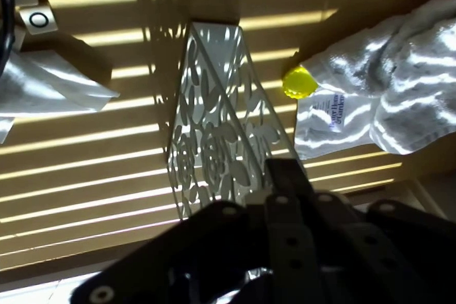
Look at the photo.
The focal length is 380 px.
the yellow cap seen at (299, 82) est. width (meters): 0.028
